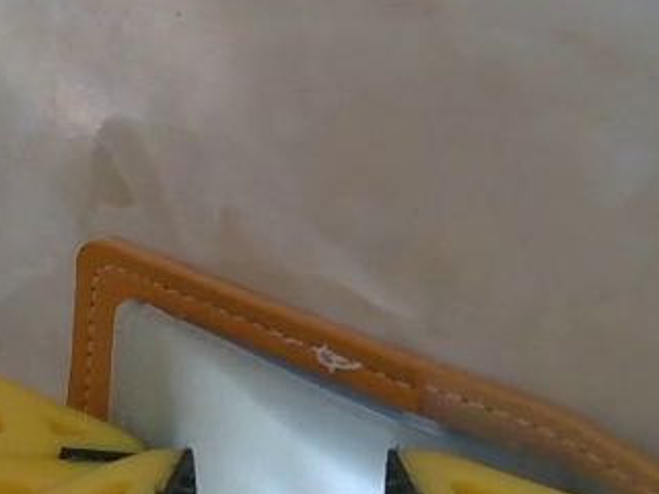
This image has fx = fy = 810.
I'd like the distance from the camera to the spot at x=176, y=283. Answer: 11.9 centimetres
Is the spot at x=23, y=215 nearer to the point the photo was taken from than the spot at x=507, y=416? (Y/N) Answer: N
The spot at x=507, y=416 to the spot at x=231, y=266, how far? Answer: 4.2 centimetres
farther from camera: the spot at x=487, y=36 than the spot at x=231, y=266? (Y/N) Answer: N
In this image, is the spot at x=439, y=124 over 6.1 centimetres away from the camera? (Y/N) Answer: Y
